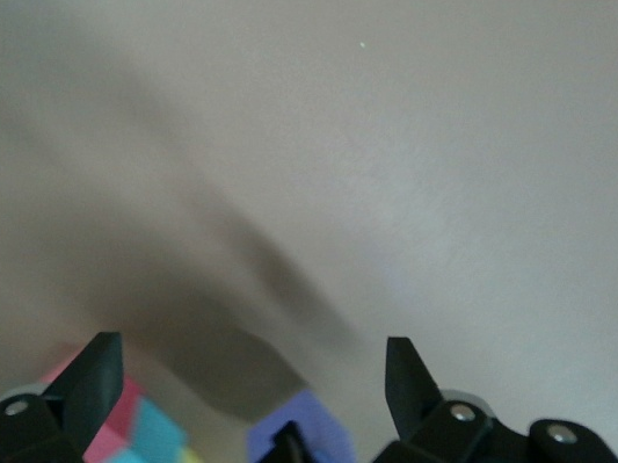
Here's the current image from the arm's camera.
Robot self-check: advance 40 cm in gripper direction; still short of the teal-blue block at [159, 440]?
no
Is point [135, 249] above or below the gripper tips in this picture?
above
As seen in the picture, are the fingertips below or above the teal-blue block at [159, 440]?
above
